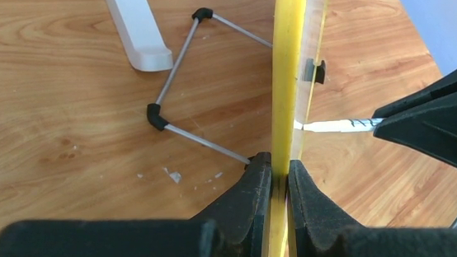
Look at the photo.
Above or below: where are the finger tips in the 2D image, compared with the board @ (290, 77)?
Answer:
Below.
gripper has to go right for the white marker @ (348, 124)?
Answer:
Yes.
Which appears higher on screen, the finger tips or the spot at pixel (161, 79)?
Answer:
The spot at pixel (161, 79).
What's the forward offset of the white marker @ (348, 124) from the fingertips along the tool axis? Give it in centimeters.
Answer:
9.5 cm.
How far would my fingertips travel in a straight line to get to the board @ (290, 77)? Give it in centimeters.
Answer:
6.4 cm.
